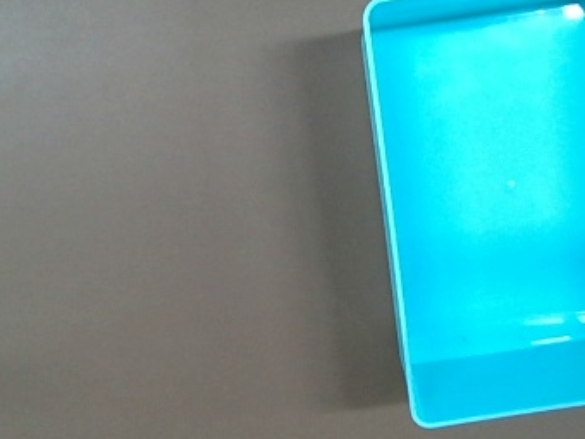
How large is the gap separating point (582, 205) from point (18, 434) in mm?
562

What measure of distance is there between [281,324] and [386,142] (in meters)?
0.189

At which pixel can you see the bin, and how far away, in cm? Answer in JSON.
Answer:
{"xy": [546, 191], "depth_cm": 59.1}

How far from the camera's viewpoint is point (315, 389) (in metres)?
0.618

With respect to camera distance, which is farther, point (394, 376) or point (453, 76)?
point (394, 376)

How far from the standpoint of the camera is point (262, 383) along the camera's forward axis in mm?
617

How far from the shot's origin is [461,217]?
23.36 inches

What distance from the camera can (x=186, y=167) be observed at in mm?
585

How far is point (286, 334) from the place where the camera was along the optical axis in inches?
23.99

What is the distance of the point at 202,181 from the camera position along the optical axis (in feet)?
1.924

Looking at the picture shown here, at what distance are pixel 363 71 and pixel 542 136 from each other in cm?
16.6

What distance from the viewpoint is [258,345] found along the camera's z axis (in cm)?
61.1

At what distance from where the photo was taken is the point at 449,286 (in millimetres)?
603

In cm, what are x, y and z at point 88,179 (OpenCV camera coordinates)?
(-18.1, -3.5, 58.5)

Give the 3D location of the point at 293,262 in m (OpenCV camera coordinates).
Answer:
(0.000, 0.039, 0.599)

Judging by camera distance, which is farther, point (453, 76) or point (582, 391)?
point (453, 76)

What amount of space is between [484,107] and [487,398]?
9.61 inches
